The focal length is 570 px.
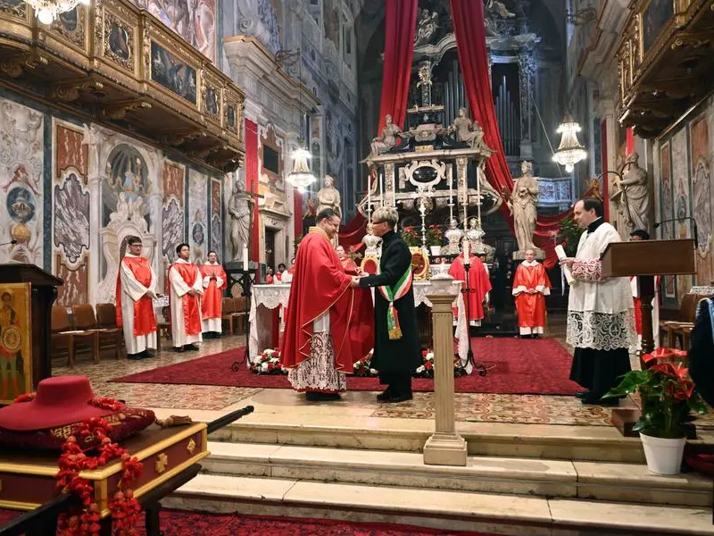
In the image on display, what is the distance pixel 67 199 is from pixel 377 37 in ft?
65.5

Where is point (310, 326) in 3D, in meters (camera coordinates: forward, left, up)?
(4.89, 0.40, -0.50)

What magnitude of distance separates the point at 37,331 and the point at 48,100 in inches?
179

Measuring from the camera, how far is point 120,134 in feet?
32.5

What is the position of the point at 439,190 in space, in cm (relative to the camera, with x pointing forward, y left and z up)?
(1645, -235, 221)

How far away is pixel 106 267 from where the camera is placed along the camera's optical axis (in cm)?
946

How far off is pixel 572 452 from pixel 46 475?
3116 mm

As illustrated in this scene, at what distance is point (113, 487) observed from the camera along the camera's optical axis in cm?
181

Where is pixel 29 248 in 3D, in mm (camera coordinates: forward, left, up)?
(7728, 4495, 263)

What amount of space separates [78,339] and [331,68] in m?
16.1

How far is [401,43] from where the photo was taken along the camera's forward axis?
57.5 feet

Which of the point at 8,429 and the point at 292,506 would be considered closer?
the point at 8,429

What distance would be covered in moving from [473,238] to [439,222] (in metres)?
3.55

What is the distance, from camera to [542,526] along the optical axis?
3.13 m

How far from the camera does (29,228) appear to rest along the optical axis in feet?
25.4

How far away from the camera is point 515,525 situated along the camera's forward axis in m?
3.14

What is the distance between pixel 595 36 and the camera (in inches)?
535

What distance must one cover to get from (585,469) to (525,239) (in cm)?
1229

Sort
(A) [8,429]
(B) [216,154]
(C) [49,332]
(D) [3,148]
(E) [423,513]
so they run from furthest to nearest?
(B) [216,154] → (D) [3,148] → (C) [49,332] → (E) [423,513] → (A) [8,429]

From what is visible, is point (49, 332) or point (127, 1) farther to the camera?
point (127, 1)

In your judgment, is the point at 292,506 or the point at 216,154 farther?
the point at 216,154

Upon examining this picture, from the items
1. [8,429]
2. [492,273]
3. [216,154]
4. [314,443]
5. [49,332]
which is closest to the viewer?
[8,429]

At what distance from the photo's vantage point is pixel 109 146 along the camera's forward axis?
9611 mm
